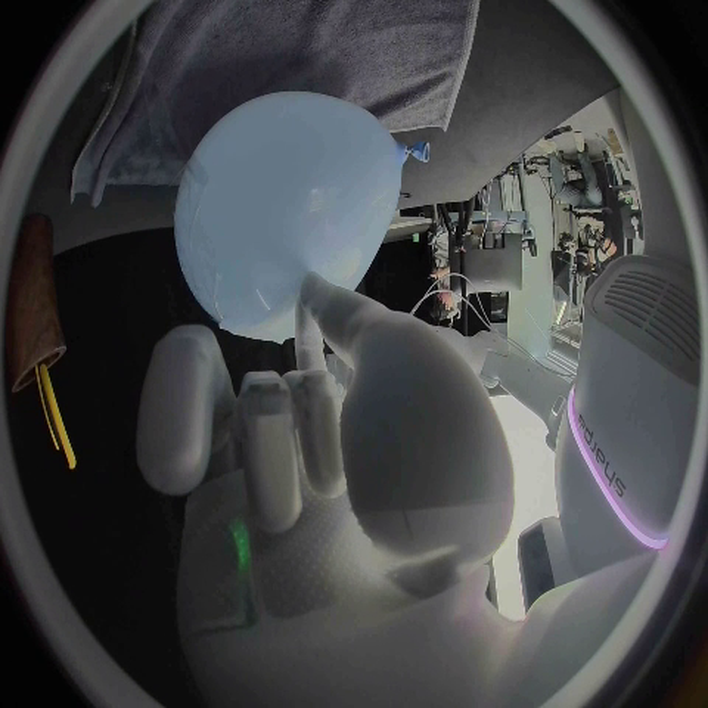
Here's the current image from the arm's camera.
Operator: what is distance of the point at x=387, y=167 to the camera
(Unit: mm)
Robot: It's roughly 112 mm from the lens.
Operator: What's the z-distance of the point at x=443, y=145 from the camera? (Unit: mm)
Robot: The camera is 224 mm from the point at x=443, y=145.
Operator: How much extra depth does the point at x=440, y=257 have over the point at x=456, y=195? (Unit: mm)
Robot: It's 1243 mm deeper.
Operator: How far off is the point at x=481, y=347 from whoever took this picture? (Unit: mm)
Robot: Around 453 mm.
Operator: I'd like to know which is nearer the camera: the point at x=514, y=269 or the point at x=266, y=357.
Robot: Should be the point at x=266, y=357.
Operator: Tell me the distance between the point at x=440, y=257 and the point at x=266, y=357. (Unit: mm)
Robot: Best guess: 1677 mm.
